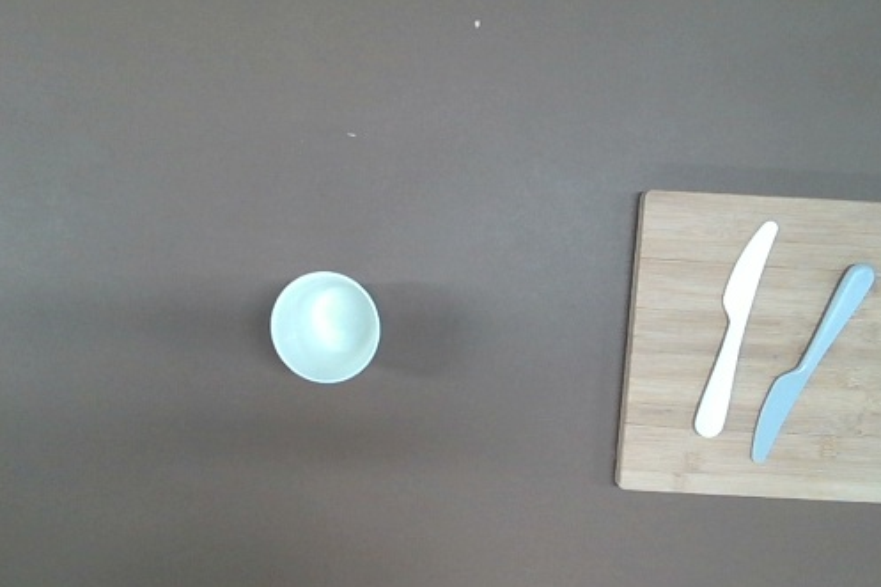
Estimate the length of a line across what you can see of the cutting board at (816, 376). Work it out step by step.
Physical span ≈ 23.6 cm
Endpoints: (810, 499), (825, 201)
Apparent span = sqrt((825 - 810)^2 + (499 - 201)^2) = 298 px
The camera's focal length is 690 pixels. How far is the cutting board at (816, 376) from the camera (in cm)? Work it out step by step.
Depth = focal length * physical span / apparent span = 690 * 23.6 / 298 = 54.6 cm
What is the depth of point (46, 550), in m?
0.58
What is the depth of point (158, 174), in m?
0.54
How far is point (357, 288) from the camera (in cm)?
51.2
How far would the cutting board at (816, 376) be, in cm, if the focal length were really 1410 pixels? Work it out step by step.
Depth = focal length * physical span / apparent span = 1410 * 23.6 / 298 = 111.7 cm
